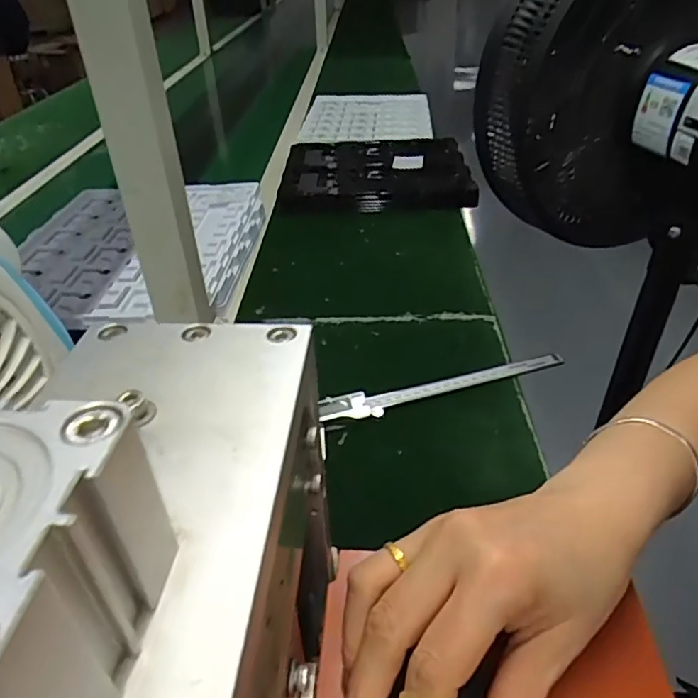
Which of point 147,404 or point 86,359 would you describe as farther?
point 86,359

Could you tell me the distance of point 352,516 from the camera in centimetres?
47.1

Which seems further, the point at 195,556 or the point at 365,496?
the point at 365,496

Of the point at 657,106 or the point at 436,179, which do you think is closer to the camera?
the point at 657,106

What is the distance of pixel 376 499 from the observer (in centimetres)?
47.3

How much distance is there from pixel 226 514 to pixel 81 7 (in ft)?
1.269

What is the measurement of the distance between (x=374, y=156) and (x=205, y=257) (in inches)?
18.25

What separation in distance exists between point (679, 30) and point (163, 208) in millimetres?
461

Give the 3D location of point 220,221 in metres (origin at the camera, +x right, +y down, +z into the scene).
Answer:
(-0.181, -0.180, 0.805)

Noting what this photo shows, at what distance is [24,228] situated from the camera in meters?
0.948

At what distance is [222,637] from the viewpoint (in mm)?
111

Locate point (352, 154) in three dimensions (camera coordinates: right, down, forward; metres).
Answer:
(0.007, -0.360, 1.050)

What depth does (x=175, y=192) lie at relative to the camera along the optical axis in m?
0.458

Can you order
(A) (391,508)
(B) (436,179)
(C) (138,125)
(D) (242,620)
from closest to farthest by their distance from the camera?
(D) (242,620) < (C) (138,125) < (A) (391,508) < (B) (436,179)

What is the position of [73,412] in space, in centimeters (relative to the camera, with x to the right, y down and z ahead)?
(-5.0, 1.2, 10.4)

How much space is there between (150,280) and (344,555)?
1.052ft

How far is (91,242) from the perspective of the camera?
2.528ft

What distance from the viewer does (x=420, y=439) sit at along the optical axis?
1.620ft

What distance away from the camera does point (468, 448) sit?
19.29 inches

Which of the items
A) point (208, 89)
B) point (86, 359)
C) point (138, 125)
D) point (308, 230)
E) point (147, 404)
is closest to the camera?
point (147, 404)

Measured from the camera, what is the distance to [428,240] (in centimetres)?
80.1

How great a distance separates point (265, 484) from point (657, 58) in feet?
1.784

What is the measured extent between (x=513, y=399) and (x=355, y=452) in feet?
0.517
